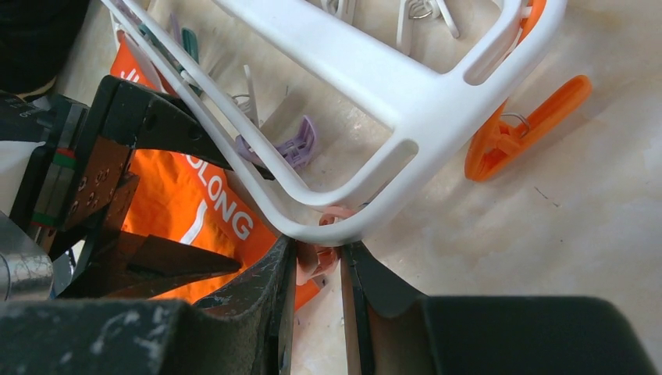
The surface at (x=478, y=183) lies at roughly 16.6 centimeters from the camera.
Measured from the camera, the surface at (x=468, y=66) is 11.2 centimeters away.
From the look of it, the surface at (x=234, y=223) is 24.5 centimeters from the camera.
Measured from the camera, the closer of the surface at (x=417, y=273) and the surface at (x=610, y=88) is the surface at (x=610, y=88).
distance from the surface at (x=610, y=88) to the surface at (x=234, y=223) is roughly 22.5 centimeters
In this image, the depth of the surface at (x=203, y=190) is roughly 27.0 centimeters.
The surface at (x=404, y=271) has a depth from the camera of 18.5 centimeters.
The Euclidean distance from the surface at (x=468, y=66) to the surface at (x=478, y=183) measures 7.1 centimeters.
